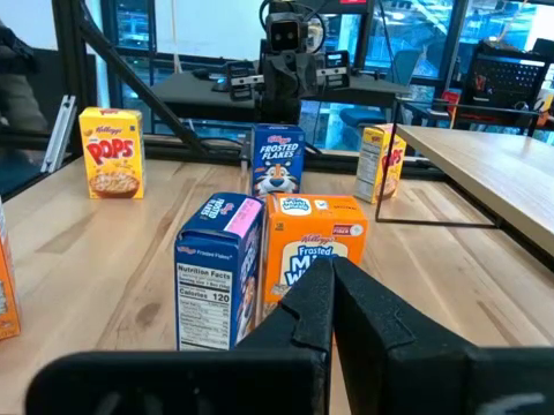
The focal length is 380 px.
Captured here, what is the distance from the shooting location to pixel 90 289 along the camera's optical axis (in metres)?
0.368

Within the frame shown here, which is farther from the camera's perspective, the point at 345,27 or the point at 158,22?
the point at 158,22

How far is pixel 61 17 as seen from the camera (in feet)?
2.089

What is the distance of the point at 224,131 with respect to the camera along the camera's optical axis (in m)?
1.116

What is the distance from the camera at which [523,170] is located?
34.0 cm

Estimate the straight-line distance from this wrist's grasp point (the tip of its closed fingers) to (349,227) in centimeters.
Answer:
17.1

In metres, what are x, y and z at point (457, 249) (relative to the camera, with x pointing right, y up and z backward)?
(0.250, -0.058, -0.500)

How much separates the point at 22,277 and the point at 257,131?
1.034ft

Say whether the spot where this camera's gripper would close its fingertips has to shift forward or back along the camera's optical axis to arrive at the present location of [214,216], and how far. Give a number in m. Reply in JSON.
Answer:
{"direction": "forward", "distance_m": 0.142}

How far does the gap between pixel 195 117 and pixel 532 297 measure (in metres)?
0.932

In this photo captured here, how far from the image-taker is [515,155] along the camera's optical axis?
0.398 metres

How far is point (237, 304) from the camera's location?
25.2cm

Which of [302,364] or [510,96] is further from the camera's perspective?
[510,96]

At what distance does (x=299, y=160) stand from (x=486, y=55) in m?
2.086

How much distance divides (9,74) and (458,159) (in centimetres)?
90.1

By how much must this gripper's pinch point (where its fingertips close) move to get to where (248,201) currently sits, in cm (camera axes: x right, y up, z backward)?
(-3.8, 2.4, -17.2)

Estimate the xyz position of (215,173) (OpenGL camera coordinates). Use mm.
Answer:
(-112, 63, -698)

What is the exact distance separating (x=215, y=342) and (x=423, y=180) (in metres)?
0.634

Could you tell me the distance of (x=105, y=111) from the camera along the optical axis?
1.739ft

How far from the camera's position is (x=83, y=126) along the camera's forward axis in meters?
0.511

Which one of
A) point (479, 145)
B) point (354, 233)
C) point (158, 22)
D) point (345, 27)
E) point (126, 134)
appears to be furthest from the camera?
point (158, 22)

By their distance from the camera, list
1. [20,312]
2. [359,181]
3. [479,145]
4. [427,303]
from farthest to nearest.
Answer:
1. [359,181]
2. [479,145]
3. [427,303]
4. [20,312]

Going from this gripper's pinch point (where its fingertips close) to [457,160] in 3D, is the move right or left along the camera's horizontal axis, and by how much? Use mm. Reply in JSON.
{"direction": "right", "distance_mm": 159}

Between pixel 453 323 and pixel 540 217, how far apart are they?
164mm

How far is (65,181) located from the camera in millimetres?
609

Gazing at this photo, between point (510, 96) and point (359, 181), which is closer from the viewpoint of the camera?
point (359, 181)

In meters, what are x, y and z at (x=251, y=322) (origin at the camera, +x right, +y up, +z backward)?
(-0.021, -0.093, -0.304)
